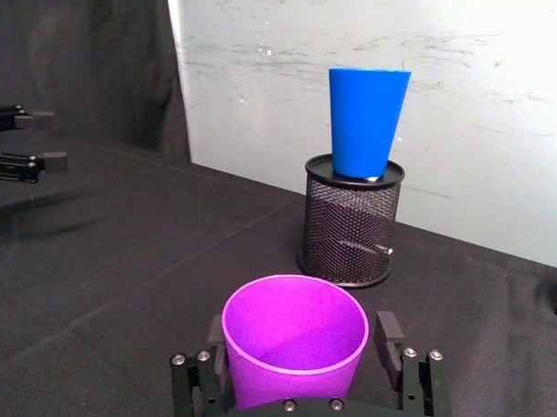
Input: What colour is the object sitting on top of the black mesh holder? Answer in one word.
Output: Blue
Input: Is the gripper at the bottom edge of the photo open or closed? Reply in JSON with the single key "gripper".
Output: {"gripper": "open"}
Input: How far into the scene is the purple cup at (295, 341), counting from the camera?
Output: I'd say 19.2cm.
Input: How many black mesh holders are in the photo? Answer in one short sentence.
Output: There is one black mesh holder.
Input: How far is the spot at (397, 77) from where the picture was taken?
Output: Looks like 25.2cm.
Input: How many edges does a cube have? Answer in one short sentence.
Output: A cube has twelve edges.
